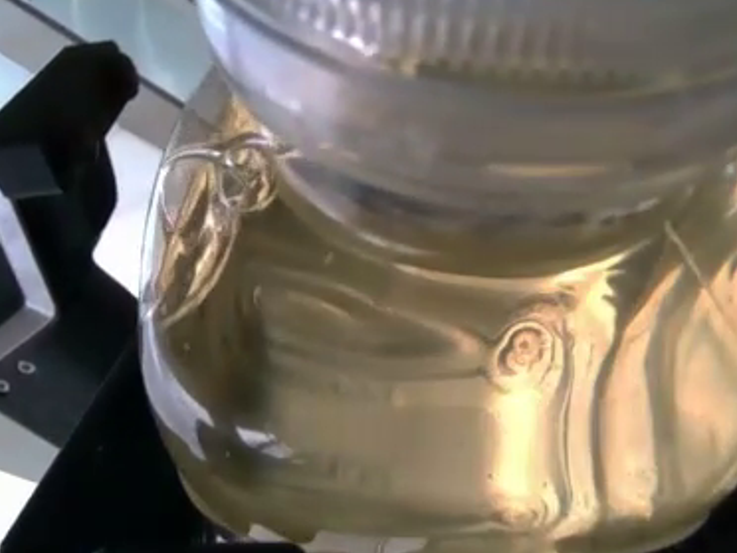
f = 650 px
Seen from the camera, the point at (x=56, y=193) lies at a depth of 21.8 centimetres.
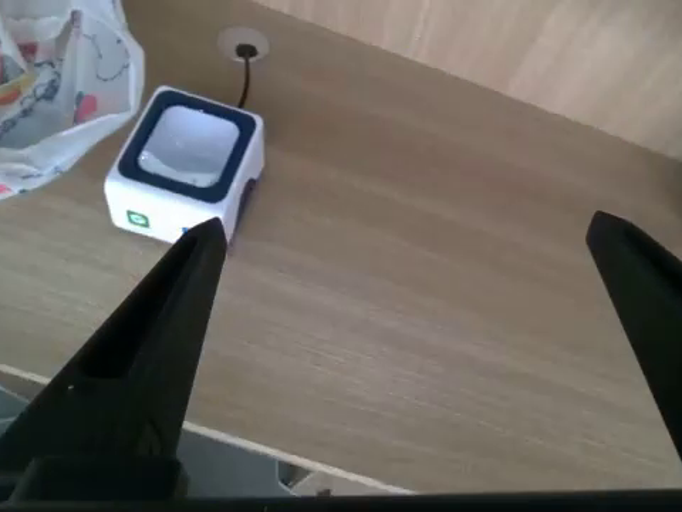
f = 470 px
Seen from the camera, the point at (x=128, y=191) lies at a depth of 35.7 centimetres.
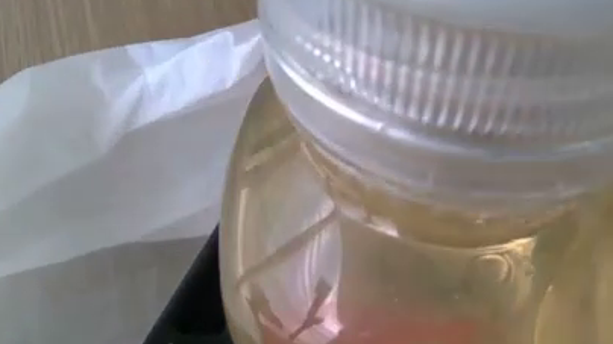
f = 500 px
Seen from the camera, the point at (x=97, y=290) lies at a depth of 22.7 centimetres.
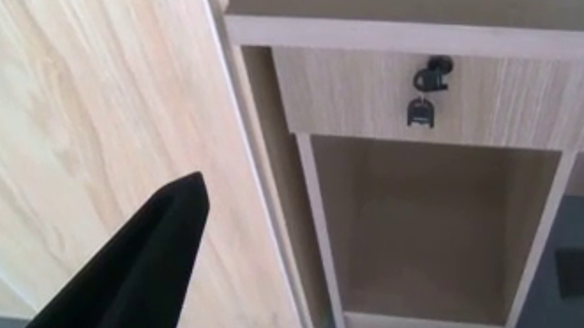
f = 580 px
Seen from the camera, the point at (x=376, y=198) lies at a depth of 103.7 centimetres.
